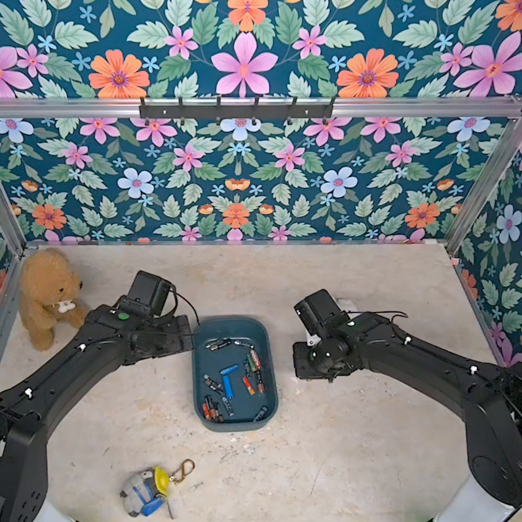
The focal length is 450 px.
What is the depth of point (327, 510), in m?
0.814
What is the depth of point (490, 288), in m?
1.114
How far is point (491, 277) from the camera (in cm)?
111.1
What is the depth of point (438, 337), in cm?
104.7
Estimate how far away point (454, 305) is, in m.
1.111
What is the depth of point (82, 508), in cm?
82.1
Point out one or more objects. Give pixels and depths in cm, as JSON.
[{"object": "keychain toy with yellow cap", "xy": [145, 493], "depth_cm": 78.7}]
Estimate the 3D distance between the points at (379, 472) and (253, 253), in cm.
60.5
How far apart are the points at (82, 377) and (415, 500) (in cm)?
63.5
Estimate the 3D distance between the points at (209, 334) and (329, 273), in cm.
36.7
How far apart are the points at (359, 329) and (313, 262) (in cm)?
55.3
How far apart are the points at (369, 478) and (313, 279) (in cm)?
49.7
